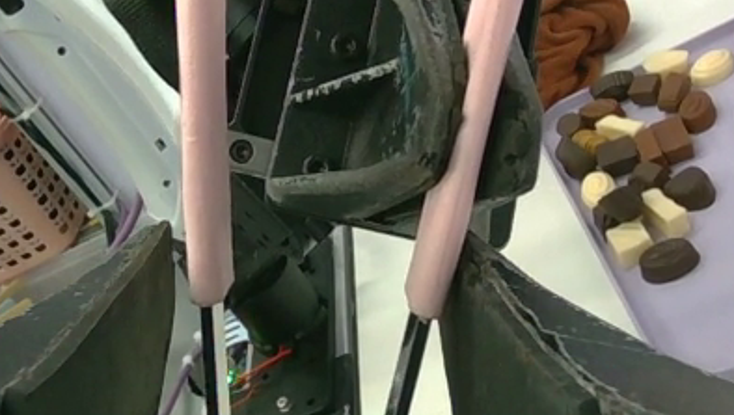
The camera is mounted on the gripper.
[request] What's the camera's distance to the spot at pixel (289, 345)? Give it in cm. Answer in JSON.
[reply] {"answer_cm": 62.7}
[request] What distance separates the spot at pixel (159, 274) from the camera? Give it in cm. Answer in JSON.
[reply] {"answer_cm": 13.0}
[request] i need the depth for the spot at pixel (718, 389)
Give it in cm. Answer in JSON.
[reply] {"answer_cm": 7.8}
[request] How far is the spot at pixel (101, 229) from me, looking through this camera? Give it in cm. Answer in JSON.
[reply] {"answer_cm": 95.4}
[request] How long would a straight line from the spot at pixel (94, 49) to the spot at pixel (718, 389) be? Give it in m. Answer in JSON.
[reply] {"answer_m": 0.442}
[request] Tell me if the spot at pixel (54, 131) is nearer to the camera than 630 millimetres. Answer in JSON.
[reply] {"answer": false}
